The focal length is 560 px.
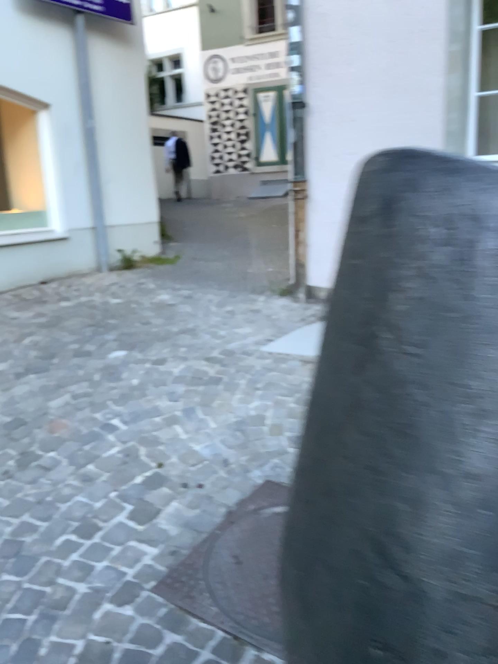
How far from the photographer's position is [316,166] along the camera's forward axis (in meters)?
4.20

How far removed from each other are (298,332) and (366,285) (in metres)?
2.78

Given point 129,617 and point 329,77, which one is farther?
point 329,77

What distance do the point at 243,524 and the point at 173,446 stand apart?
1.82 feet

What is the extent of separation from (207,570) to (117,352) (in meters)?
1.81

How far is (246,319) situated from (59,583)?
2.40 metres

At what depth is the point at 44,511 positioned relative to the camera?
194 cm

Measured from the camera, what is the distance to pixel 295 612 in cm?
74

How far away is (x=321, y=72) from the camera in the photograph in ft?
13.1

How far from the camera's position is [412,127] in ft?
12.3

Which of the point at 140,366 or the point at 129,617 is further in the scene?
the point at 140,366

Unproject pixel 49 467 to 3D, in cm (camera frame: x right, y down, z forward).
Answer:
(-79, 56, 220)

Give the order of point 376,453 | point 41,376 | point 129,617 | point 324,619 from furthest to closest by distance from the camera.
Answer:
point 41,376, point 129,617, point 324,619, point 376,453

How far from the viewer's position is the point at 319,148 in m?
4.16

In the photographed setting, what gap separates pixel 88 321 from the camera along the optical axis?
3.88 metres

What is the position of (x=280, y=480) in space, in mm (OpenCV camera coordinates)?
(125, 601, 2158)

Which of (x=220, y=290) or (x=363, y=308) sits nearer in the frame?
(x=363, y=308)

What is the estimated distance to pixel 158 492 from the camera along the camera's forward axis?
204 centimetres

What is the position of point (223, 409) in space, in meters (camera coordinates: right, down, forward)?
(-0.12, 0.40, 2.60)

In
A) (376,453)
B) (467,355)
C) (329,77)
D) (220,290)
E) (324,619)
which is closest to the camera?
(467,355)

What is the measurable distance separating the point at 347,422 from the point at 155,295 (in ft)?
13.1

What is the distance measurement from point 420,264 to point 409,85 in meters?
3.53

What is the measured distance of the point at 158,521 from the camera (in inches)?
74.6
